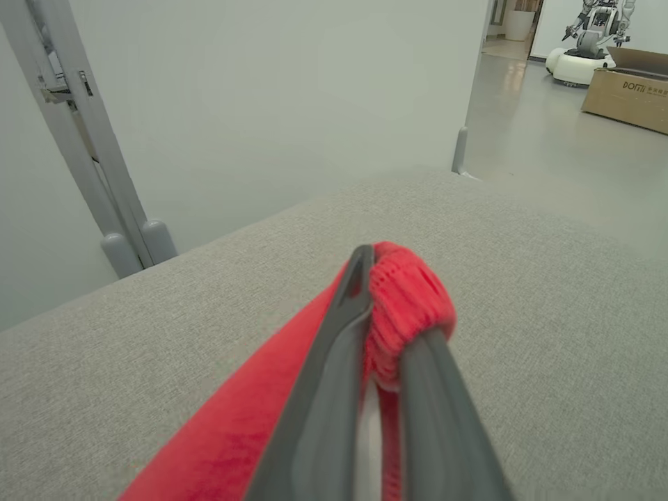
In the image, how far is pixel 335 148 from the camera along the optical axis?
0.84 m

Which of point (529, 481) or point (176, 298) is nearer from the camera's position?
point (529, 481)

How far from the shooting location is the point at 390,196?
48.0 cm

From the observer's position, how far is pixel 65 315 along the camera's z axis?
12.26 inches

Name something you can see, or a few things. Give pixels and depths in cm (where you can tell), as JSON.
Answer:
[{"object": "floor", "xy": [619, 181]}, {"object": "cardboard box", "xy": [647, 101], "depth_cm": 184.9}]

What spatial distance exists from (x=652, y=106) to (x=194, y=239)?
105.45 inches

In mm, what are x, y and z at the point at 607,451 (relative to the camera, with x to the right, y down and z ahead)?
(185, 137, 209)

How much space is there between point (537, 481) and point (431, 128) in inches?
39.16

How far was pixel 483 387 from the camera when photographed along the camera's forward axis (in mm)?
243

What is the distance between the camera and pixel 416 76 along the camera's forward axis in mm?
881

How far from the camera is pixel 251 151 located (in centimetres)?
71.8

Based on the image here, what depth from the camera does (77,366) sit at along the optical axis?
0.27 metres

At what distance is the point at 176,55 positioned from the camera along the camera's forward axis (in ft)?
1.82

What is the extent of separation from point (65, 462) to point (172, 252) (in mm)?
542

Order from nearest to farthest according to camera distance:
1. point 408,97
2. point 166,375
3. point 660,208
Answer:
point 166,375, point 408,97, point 660,208

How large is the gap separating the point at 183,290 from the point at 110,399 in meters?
0.11

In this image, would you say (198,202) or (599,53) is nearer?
(198,202)

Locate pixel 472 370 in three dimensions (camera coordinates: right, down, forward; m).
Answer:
(0.107, 0.093, 0.253)
